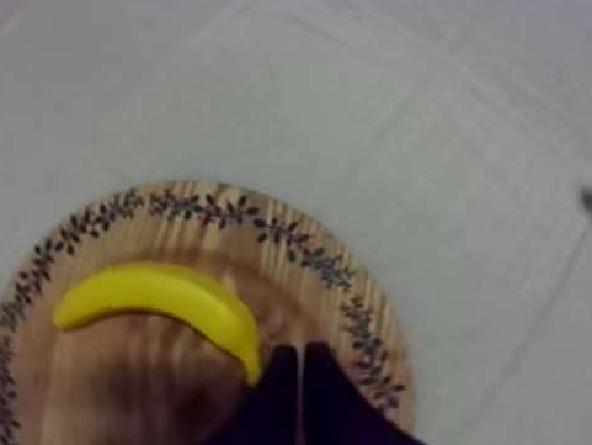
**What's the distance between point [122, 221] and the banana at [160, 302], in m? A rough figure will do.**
About 0.08 m.

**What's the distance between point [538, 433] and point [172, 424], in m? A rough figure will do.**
About 0.27 m.

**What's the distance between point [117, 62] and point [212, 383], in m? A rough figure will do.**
About 0.29 m.

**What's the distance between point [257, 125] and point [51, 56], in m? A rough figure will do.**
About 0.24 m.

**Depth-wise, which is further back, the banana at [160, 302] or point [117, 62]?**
I think point [117, 62].

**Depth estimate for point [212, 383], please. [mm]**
321 mm from the camera.

